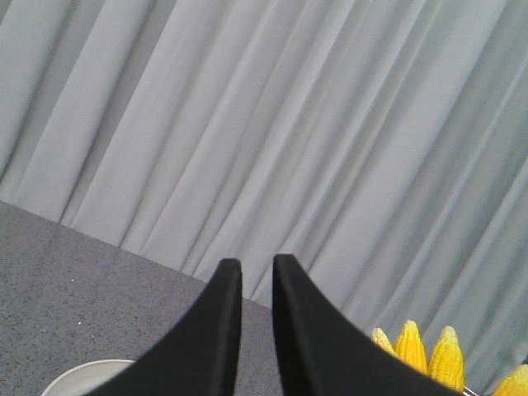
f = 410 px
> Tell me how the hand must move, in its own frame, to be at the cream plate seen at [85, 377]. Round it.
Left 17 centimeters / down 27 centimeters / forward 22 centimeters.
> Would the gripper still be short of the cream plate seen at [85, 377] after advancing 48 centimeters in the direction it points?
No.
